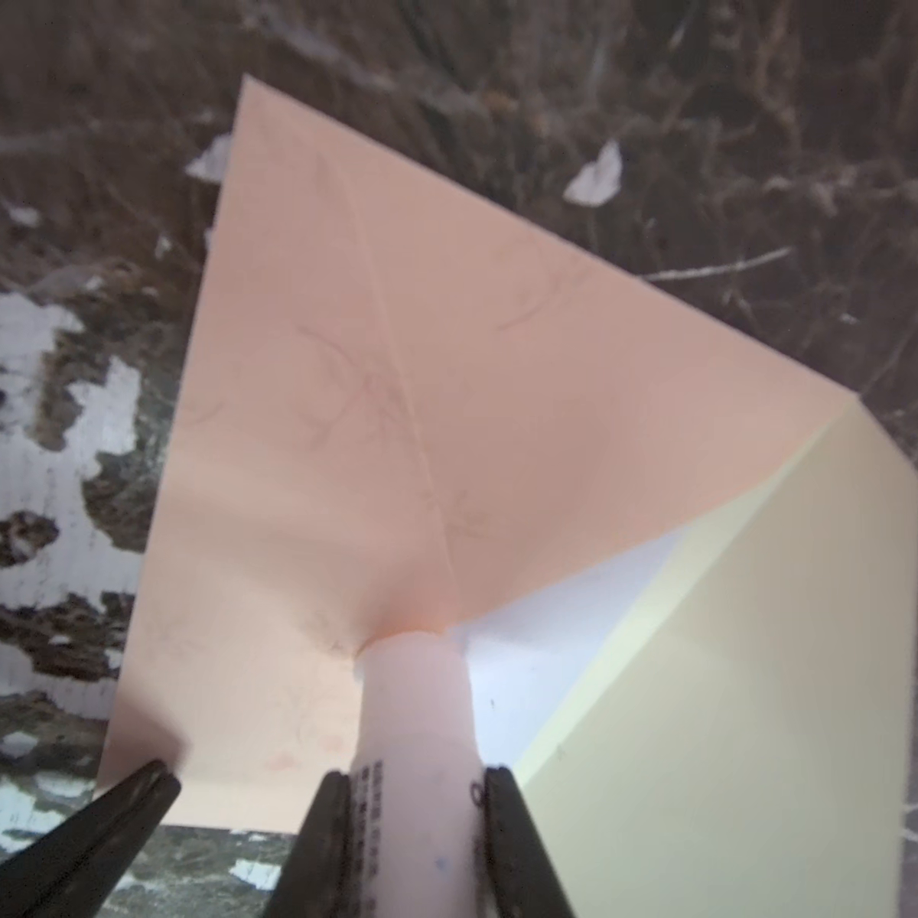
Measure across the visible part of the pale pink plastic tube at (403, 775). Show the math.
Physical size ~ 2.2 cm
Edges: (350, 775), (483, 775)
Size in pixels = 483 - 350 = 133 px
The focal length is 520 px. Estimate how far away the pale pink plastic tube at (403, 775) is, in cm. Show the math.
Distance = focal length * physical size / size in pixels = 520 * 2.2 / 133 = 8.6 cm
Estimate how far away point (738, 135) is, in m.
0.074
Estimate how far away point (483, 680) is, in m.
0.124
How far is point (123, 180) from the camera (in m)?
0.067
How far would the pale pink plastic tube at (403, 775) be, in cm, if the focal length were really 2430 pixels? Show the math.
Distance = focal length * physical size / size in pixels = 2430 * 2.2 / 133 = 40.2 cm
